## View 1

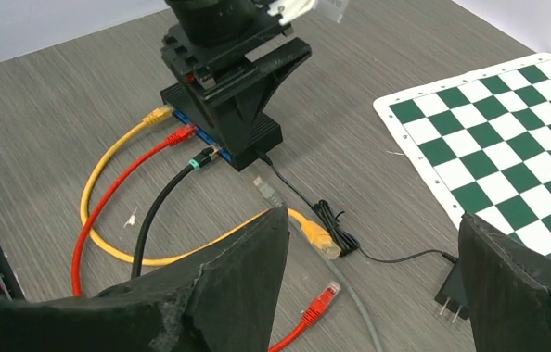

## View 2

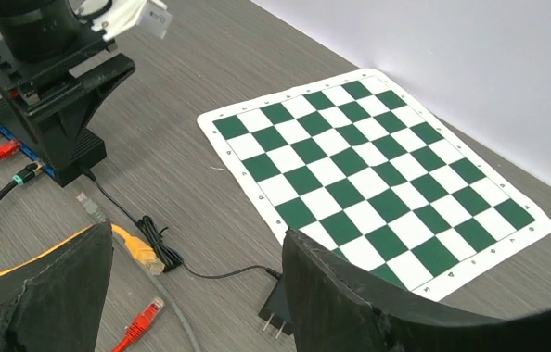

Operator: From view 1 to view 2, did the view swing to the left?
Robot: no
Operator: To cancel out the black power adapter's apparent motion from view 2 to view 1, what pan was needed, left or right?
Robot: right
